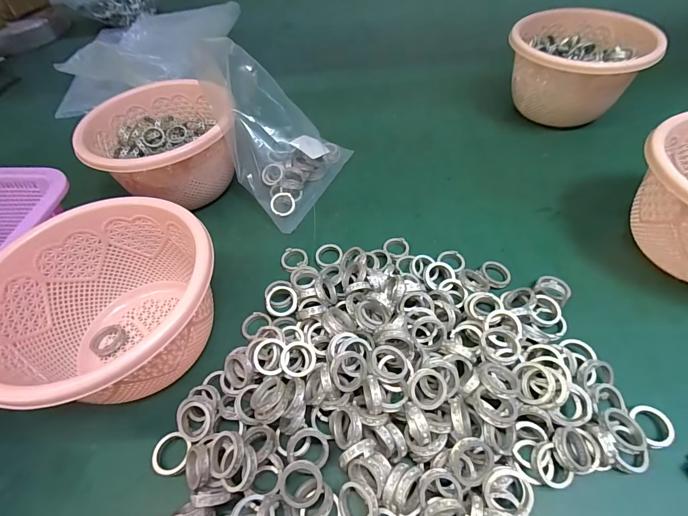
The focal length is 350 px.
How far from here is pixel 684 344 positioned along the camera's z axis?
25.8 cm

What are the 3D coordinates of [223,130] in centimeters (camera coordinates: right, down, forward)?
(-11.4, -12.0, 33.3)

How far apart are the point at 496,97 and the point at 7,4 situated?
0.901 meters

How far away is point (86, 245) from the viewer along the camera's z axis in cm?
28.1

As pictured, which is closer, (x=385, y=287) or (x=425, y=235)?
(x=385, y=287)

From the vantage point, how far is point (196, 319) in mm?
241

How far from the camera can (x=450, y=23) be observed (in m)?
0.675

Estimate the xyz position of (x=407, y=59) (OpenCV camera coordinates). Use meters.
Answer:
(0.109, -0.340, 0.604)

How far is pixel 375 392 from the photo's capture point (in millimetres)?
215

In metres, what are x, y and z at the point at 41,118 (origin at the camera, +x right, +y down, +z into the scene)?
(-0.536, -0.247, 0.627)

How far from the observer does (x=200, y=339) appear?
26.7cm

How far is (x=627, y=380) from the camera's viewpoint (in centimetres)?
24.7

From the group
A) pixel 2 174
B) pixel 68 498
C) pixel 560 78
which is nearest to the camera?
pixel 68 498

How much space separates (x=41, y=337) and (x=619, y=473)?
0.397 meters

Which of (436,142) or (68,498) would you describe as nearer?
(68,498)

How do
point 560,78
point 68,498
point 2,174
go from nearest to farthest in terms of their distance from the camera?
point 68,498 → point 2,174 → point 560,78

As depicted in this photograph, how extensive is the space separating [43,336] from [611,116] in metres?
0.624

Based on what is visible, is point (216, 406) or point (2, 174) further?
point (2, 174)

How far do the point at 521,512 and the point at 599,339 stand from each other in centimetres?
14.1

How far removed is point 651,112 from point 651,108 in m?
0.011

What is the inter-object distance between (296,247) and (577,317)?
242 millimetres

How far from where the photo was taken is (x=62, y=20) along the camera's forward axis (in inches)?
28.48

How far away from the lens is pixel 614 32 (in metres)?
0.414
